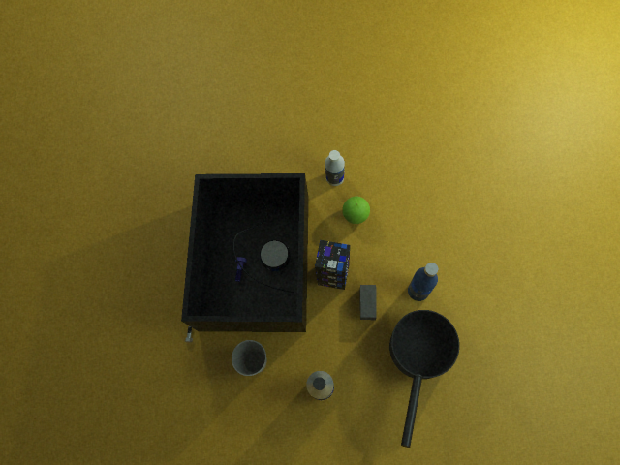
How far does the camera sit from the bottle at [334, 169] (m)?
1.51 metres

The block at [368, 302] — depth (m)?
1.45 metres

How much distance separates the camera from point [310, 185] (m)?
1.62 metres

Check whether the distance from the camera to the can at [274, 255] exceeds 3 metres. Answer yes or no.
no

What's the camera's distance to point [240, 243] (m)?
1.57 metres

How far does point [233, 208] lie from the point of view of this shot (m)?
1.60 metres

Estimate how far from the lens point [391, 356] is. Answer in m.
1.41 metres

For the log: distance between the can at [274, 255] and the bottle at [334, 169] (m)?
0.30 metres

